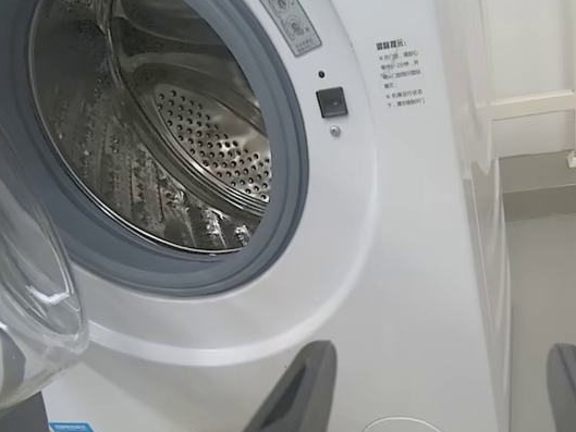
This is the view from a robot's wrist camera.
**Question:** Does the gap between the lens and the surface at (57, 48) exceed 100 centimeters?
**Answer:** No.

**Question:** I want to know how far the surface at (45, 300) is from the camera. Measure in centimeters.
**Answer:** 37.8

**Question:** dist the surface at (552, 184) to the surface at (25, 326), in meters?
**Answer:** 1.064

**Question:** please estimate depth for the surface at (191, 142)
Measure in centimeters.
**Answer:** 82.5

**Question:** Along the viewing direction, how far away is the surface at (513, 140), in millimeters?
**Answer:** 1235

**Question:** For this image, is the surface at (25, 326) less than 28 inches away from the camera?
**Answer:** Yes.

